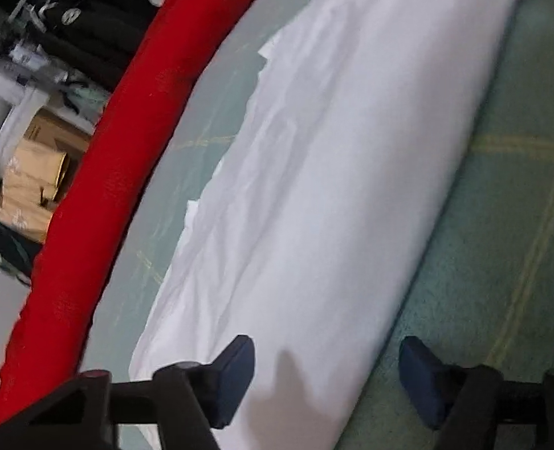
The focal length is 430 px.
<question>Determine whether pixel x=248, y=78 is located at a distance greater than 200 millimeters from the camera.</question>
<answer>Yes</answer>
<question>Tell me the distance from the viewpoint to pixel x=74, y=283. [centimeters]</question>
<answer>60.1 centimeters</answer>
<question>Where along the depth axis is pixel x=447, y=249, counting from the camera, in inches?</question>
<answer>5.9 inches</answer>
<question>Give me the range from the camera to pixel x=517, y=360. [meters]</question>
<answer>0.110 meters</answer>
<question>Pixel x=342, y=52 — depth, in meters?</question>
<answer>0.268 meters</answer>
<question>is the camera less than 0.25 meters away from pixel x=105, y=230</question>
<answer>No</answer>
